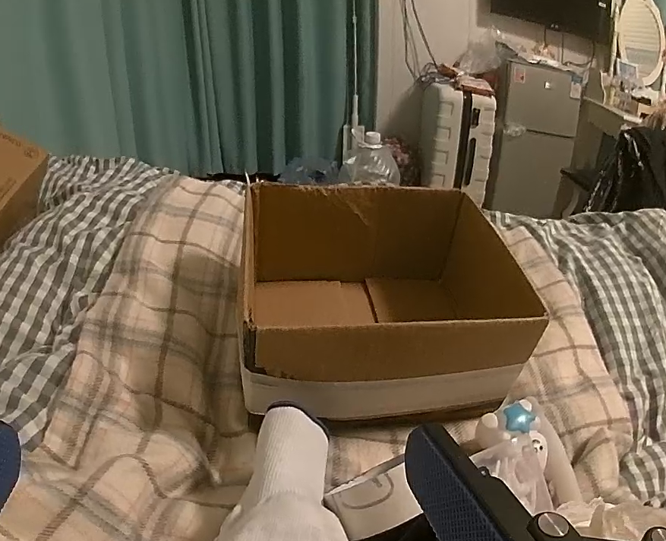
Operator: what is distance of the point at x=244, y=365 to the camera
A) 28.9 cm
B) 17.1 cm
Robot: A
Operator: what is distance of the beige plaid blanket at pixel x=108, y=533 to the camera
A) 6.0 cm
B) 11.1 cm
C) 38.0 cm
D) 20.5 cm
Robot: D
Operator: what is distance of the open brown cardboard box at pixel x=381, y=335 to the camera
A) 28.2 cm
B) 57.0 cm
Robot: A
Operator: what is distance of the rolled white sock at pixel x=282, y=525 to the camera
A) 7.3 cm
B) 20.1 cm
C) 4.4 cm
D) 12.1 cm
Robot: B
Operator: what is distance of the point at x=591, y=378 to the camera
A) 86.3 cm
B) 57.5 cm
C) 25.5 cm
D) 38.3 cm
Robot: D
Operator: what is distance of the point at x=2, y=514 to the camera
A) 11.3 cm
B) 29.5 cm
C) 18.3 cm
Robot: C
